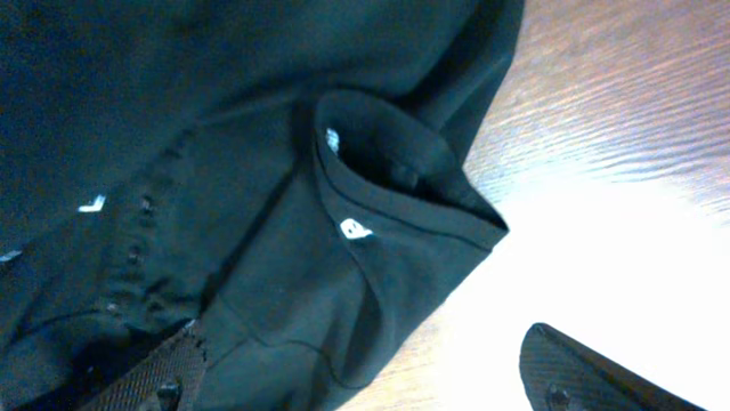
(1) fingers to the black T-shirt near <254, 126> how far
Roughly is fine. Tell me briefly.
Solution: It's 6 in.
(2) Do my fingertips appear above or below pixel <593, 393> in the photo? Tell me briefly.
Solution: In the photo, the fingertips are above pixel <593, 393>.
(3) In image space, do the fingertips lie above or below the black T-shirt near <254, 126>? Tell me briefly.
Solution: The fingertips appear below the black T-shirt near <254, 126> in the frame.
